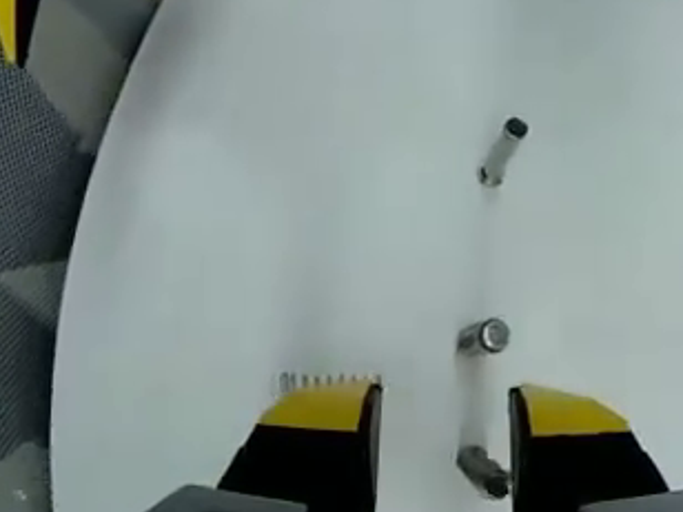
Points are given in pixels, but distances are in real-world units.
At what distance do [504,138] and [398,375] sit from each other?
0.133 metres

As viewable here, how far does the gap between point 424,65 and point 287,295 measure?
16.9cm

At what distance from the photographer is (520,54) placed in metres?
0.280

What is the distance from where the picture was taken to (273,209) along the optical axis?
0.872 ft

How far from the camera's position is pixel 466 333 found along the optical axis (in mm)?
234

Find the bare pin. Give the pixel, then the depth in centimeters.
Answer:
(497, 149), 22.5 centimeters

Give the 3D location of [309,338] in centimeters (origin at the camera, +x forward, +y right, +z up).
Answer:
(24.8, -1.8, -4.4)

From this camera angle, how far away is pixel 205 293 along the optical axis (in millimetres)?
257

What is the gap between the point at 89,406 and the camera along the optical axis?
246mm

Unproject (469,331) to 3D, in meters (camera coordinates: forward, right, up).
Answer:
(0.234, 0.064, -0.040)

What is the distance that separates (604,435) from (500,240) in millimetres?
187

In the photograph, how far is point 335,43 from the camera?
11.42 inches

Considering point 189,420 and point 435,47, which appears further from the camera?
point 435,47

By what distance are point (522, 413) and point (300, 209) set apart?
193mm

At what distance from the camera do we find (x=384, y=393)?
238 mm

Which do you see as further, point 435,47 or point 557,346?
point 435,47

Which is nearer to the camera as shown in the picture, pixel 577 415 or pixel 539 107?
pixel 577 415

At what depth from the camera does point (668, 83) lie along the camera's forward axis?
269 mm
